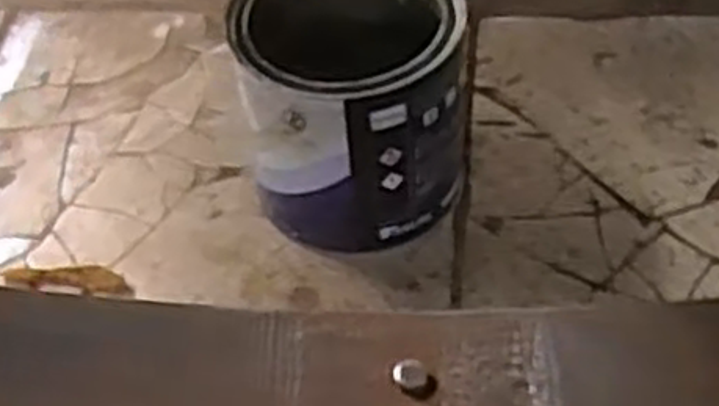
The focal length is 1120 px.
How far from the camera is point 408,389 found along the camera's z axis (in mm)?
413

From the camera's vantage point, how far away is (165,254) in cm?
76.2

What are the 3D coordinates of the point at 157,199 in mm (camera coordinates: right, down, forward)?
(-144, -2, 796)

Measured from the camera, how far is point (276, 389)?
1.350 feet

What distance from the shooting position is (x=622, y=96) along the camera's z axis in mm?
823

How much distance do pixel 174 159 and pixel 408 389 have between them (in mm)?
447

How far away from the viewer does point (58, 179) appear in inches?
32.26

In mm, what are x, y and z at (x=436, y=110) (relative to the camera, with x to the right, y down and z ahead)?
(47, -56, 682)

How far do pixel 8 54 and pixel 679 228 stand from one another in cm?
54.0

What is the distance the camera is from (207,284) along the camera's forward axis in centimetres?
74.4

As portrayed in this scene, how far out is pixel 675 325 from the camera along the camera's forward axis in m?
0.42

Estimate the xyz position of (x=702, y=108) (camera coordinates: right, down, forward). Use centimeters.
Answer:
(24.8, -6.8, 81.0)

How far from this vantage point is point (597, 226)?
2.478 ft

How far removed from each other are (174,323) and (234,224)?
351mm

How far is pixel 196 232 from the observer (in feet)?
2.53

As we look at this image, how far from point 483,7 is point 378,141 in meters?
0.27

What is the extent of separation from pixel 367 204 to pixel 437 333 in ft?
0.95
